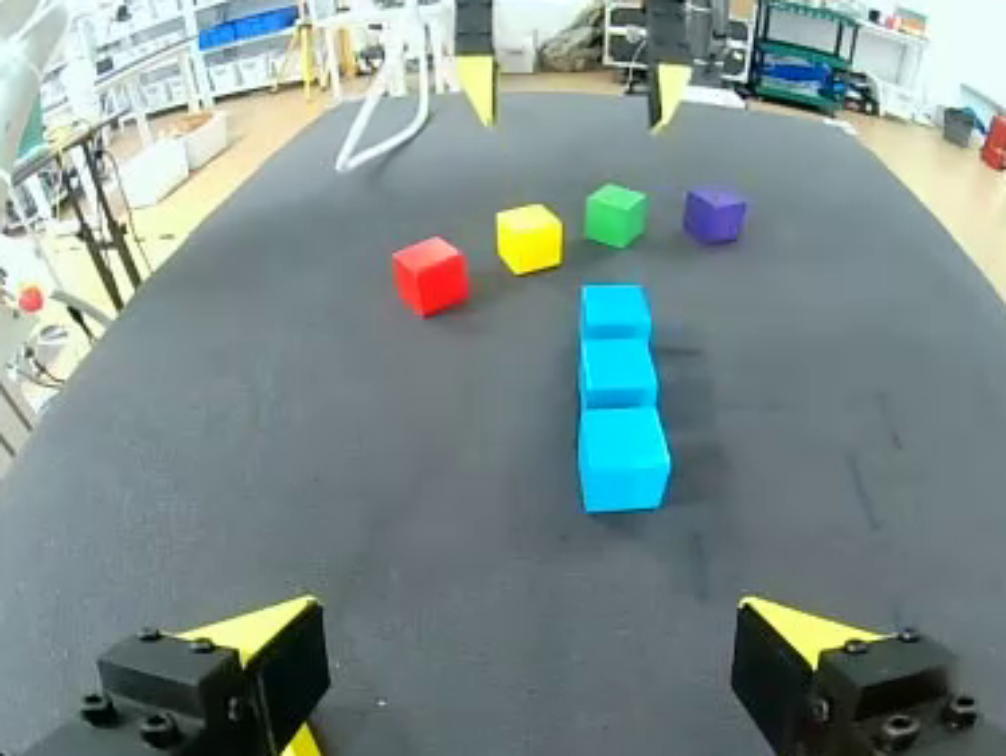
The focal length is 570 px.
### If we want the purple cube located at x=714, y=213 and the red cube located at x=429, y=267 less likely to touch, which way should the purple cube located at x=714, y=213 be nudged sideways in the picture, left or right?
Right.

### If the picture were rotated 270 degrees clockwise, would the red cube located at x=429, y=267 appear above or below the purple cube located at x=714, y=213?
Below.

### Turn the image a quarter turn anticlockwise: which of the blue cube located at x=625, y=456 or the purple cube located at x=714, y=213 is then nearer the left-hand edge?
The purple cube.

